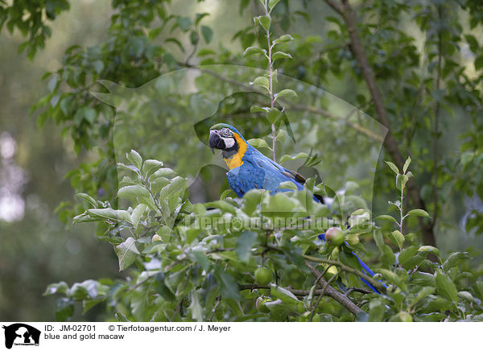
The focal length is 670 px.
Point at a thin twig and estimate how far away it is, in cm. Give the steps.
Position in the image: (348, 270)
Opposite edges: (303, 254), (385, 289)
Apparent size = sqrt((385 - 303)^2 + (289 - 254)^2) = 89 px
Physical size ≈ 23.7 cm
Depth = focal length * physical size / apparent size = 670 * 23.7 / 89 = 178.4 cm
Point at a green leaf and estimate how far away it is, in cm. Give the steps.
Position in the image: (281, 206)
Opposite edges: (262, 204), (304, 209)
Apparent size = sqrt((304 - 262)^2 + (209 - 204)^2) = 42 px
Physical size ≈ 10.2 cm
Depth = focal length * physical size / apparent size = 670 * 10.2 / 42 = 162.7 cm
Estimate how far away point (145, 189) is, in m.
1.889
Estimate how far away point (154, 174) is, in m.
1.921
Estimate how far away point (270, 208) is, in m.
1.611
